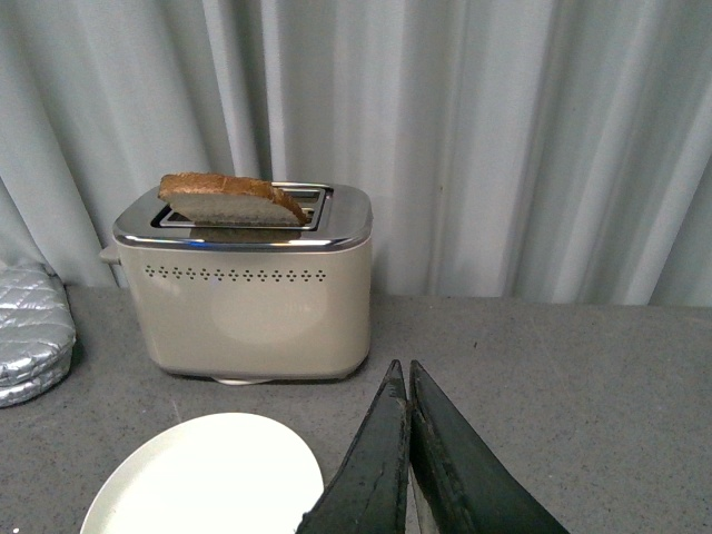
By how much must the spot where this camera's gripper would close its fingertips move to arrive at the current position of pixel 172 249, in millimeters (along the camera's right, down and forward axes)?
(-172, -43, 295)

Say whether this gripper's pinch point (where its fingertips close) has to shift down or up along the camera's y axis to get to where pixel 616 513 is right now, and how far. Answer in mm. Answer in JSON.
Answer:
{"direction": "down", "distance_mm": 177}

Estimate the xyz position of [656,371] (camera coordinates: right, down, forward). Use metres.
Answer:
(0.349, 0.115, 0.511)

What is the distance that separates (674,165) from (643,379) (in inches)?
10.47

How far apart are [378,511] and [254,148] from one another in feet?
1.83

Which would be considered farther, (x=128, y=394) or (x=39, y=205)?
(x=39, y=205)

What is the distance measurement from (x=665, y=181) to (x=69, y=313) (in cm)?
76.7

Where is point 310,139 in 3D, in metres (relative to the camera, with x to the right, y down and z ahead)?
(-0.061, -0.177, 0.588)

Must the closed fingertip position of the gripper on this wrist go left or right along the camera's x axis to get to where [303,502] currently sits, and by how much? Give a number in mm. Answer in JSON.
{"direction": "left", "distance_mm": 52}

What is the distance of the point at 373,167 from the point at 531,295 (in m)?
0.32

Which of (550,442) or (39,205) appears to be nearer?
(550,442)

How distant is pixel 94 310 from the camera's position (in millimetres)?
607

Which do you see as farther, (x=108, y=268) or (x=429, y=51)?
(x=108, y=268)

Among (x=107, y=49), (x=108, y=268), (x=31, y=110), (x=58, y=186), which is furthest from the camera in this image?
(x=108, y=268)

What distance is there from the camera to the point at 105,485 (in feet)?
1.19

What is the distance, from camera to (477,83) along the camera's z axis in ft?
1.75

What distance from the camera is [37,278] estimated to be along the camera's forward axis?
1.981 ft

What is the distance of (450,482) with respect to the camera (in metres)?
0.07

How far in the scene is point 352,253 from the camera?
0.41m

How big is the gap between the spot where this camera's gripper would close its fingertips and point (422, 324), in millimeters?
495

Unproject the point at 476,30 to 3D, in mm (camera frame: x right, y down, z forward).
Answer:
(138, -279, 507)

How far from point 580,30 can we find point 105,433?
0.66 meters

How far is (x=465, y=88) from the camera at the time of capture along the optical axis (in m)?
0.55

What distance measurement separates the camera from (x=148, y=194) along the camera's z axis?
481 mm

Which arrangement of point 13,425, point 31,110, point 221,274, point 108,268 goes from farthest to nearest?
1. point 108,268
2. point 31,110
3. point 13,425
4. point 221,274

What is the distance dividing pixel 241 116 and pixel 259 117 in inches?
1.28

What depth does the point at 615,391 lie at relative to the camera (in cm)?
48.2
